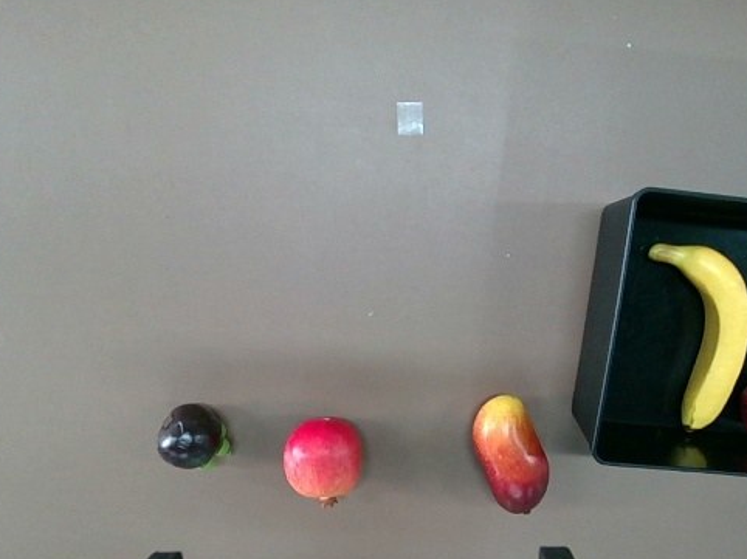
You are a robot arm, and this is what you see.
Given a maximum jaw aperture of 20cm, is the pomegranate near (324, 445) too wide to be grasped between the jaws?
No
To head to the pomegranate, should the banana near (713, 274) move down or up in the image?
Down
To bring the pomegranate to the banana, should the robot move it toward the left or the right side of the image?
Right
